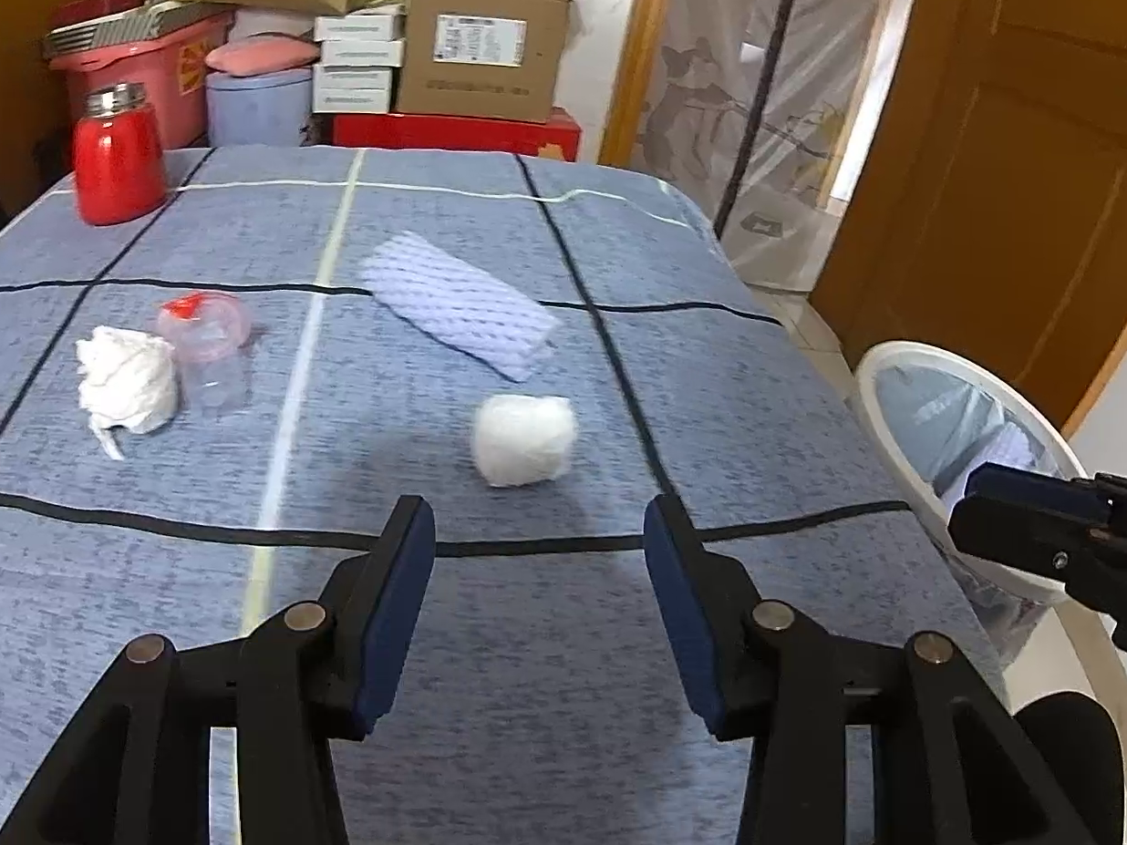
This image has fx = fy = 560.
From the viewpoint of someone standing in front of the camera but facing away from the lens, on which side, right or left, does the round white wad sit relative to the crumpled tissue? right
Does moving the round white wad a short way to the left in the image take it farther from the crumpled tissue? no
